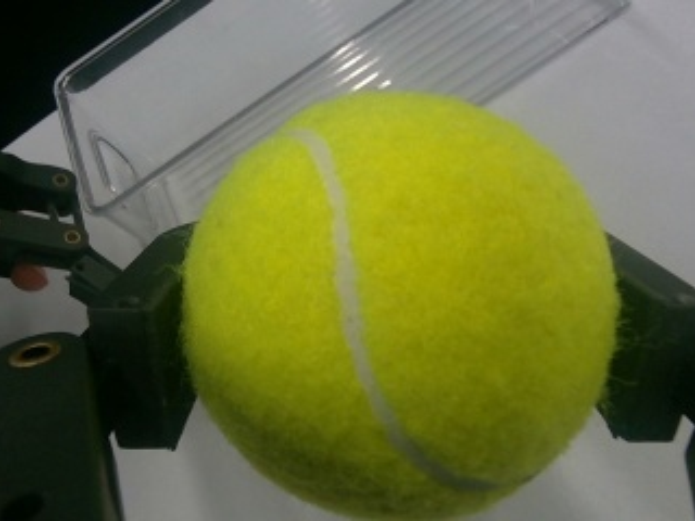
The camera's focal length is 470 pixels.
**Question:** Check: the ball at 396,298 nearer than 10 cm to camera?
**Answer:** Yes

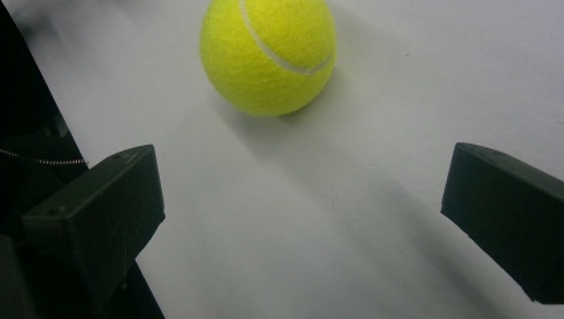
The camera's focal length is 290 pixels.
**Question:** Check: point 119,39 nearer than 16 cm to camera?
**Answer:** No

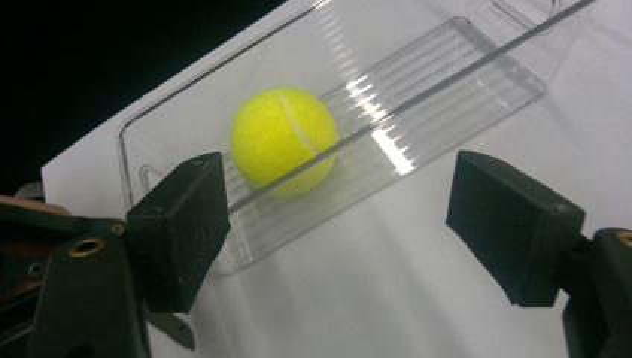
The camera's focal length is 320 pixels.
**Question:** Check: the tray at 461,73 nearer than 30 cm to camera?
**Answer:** Yes

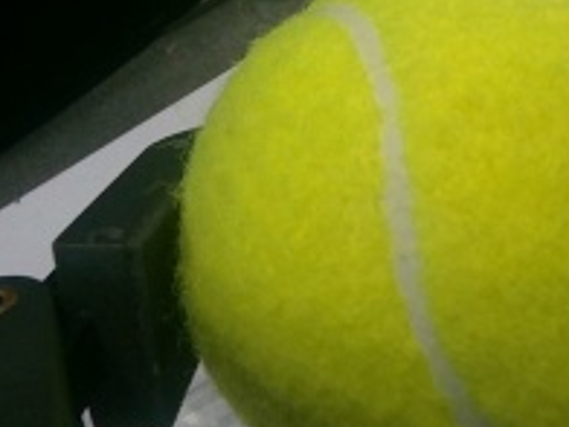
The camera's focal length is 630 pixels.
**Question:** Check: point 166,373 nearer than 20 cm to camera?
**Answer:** Yes

